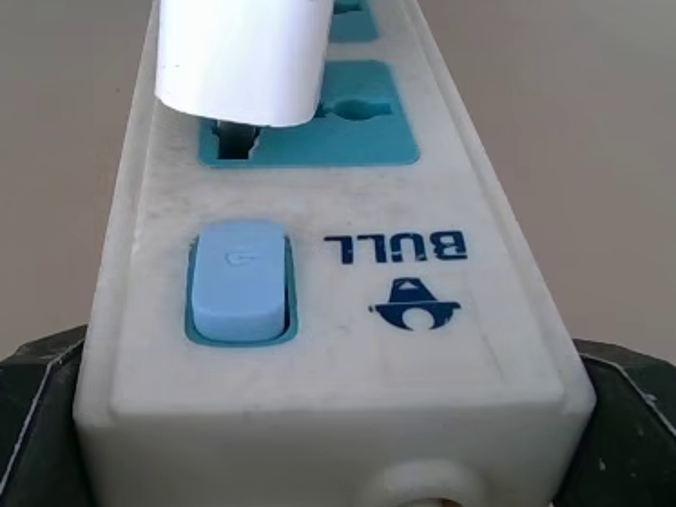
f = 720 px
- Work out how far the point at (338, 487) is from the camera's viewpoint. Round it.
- 8 cm
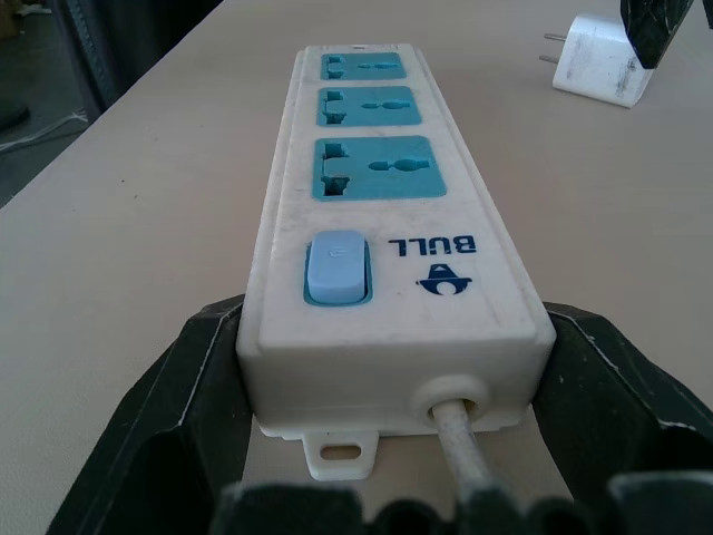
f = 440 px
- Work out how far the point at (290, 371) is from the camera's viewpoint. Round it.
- 7 cm
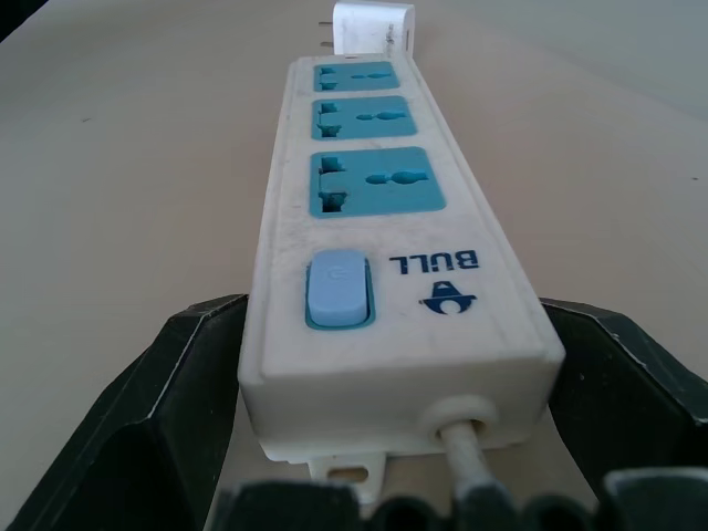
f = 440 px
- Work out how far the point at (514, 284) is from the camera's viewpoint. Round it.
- 8 cm
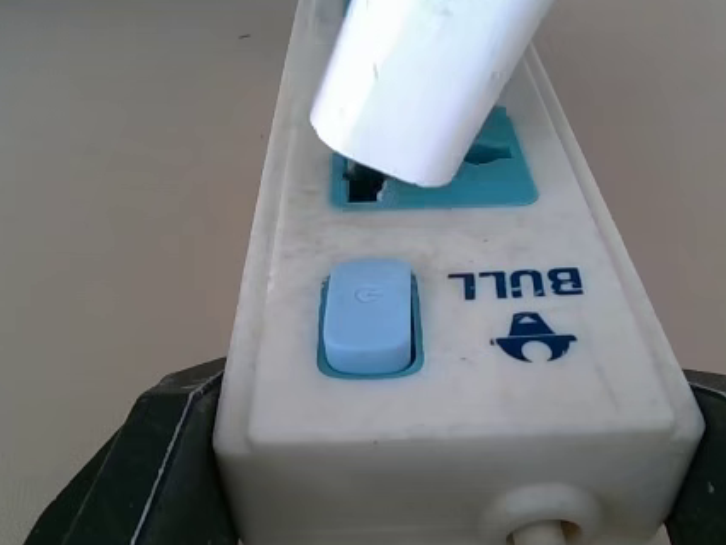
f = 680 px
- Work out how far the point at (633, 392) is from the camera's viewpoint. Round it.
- 7 cm
